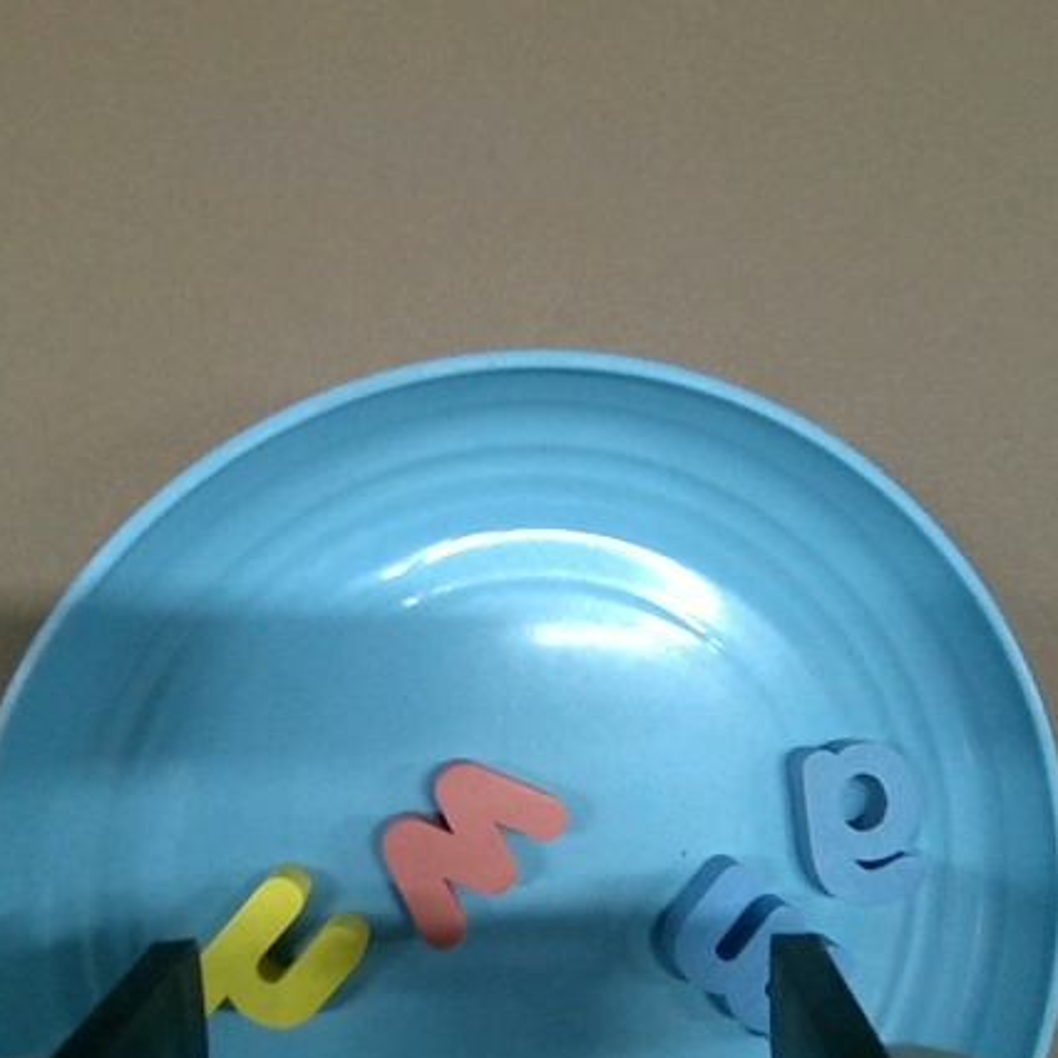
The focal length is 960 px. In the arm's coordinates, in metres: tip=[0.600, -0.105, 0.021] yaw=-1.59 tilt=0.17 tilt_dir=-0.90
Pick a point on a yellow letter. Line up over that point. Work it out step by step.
Yellow letter: pixel (274, 999)
Where the gripper would land: (479, 908)
Error right in the image ≈ -0.039 m
Error up in the image ≈ -0.013 m
Image right, in the arm's axes = (cos(yaw), sin(yaw)) = (cos(-1.59), sin(-1.59)) = (-0.019, -1.000)
Image up, in the arm's axes = (-sin(yaw), cos(yaw)) = (1.000, -0.019)
Move = error right × image right + error up × image up = -0.039 × (-0.019, -1.000) + (-0.013) × (1.000, -0.019) = (-0.012, 0.039) m
Target = tip + move = (0.600, -0.105) + (-0.012, 0.039) = (0.588, -0.066) m
Length of the move = √((-0.012)² + 0.039²) = 0.041 m
Lined up already (within 0.02 m)? 0.041 ≥ 0.02, so no
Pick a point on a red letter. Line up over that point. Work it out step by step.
Red letter: pixel (470, 845)
Where the gripper would land: (479, 908)
Error right in the image ≈ -0.002 m
Error up in the image ≈ 0.015 m
Image right, in the arm's axes = (cos(yaw), sin(yaw)) = (cos(-1.59), sin(-1.59)) = (-0.019, -1.000)
Image up, in the arm's axes = (-sin(yaw), cos(yaw)) = (1.000, -0.019)
Move = error right × image right + error up × image up = -0.002 × (-0.019, -1.000) + 0.015 × (1.000, -0.019) = (0.015, 0.002) m
Target = tip + move = (0.600, -0.105) + (0.015, 0.002) = (0.615, -0.103) m
Length of the move = √(0.015² + 0.002²) = 0.015 m
Lined up already (within 0.02 m)? 0.015 < 0.02, so yes
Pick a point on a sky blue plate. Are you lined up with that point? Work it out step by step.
Sky blue plate: pixel (500, 550)
Where the gripper would land: (479, 908)
Error right in the image ≈ 0.005 m
Error up in the image ≈ 0.069 m
Image right, in the arm's axes = (cos(yaw), sin(yaw)) = (cos(-1.59), sin(-1.59)) = (-0.019, -1.000)
Image up, in the arm's axes = (-sin(yaw), cos(yaw)) = (1.000, -0.019)
Move = error right × image right + error up × image up = 0.005 × (-0.019, -1.000) + 0.069 × (1.000, -0.019) = (0.069, -0.006) m
Target = tip + move = (0.600, -0.105) + (0.069, -0.006) = (0.669, -0.111) m
Length of the move = √(0.069² + (-0.006)²) = 0.069 m
Lined up (within 0.02 m)? 0.069 ≥ 0.02, so no
